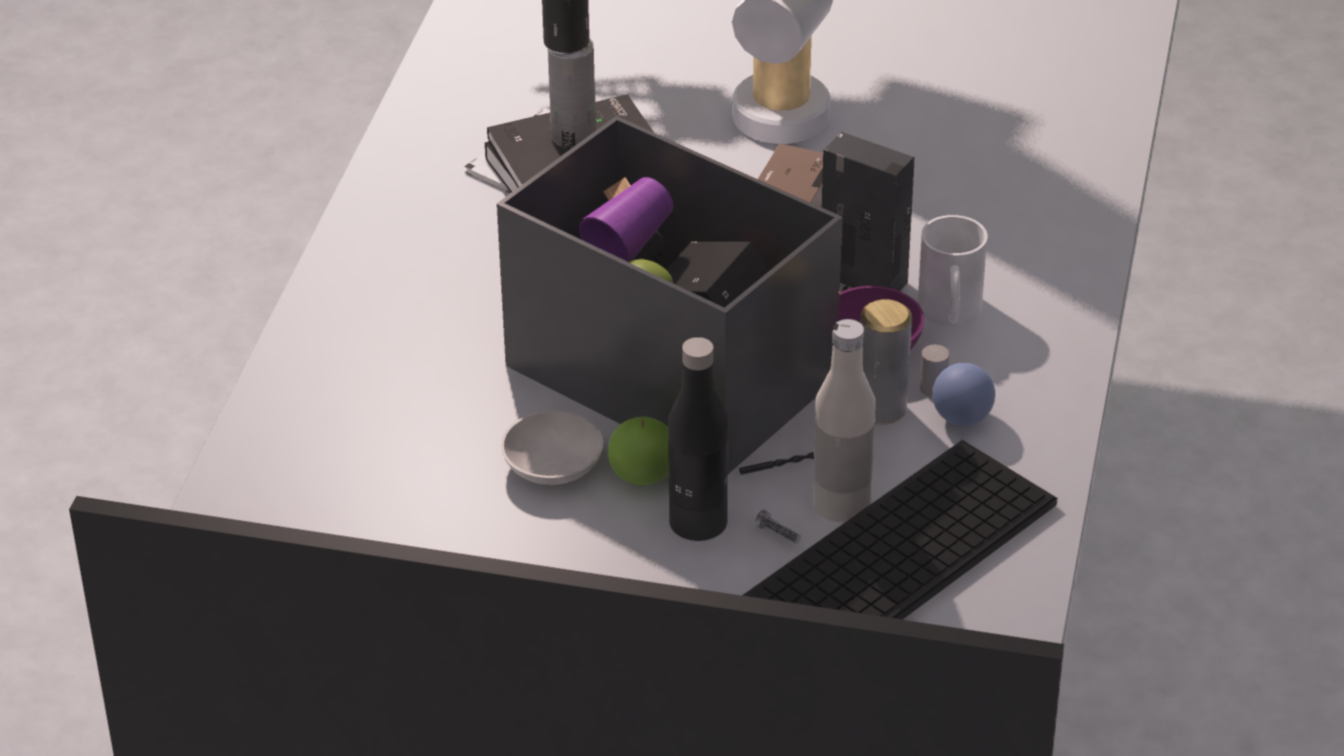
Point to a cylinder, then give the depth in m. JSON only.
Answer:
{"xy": [932, 366], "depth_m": 3.267}

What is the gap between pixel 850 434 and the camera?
3066mm

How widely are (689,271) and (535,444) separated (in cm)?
24.4

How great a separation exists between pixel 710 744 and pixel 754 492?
1.140ft

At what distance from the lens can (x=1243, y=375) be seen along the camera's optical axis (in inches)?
184.09

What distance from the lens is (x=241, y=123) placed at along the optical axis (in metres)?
5.209

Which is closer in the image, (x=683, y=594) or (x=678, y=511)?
(x=683, y=594)

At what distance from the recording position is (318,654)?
296.7 centimetres

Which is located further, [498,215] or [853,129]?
[853,129]

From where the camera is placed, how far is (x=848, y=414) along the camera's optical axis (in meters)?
3.053

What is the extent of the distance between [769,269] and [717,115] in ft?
1.523

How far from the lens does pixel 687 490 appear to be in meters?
3.082

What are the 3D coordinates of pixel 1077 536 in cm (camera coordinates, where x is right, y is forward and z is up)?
(41.3, 312.4, -16.2)

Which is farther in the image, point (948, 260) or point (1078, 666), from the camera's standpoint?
point (1078, 666)

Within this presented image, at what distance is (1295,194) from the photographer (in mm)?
5030

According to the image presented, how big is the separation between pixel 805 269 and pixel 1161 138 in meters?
2.129

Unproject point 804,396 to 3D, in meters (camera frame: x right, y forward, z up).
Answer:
(0.141, 3.272, -0.020)

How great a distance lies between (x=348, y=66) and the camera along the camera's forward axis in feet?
17.511
